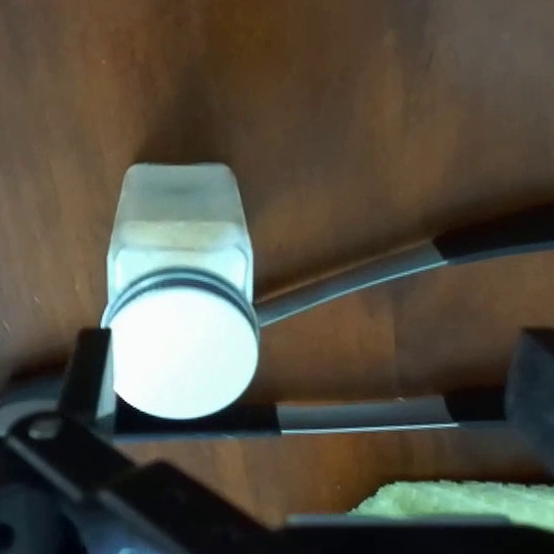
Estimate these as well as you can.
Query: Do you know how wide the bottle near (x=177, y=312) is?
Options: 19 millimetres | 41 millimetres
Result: 41 millimetres
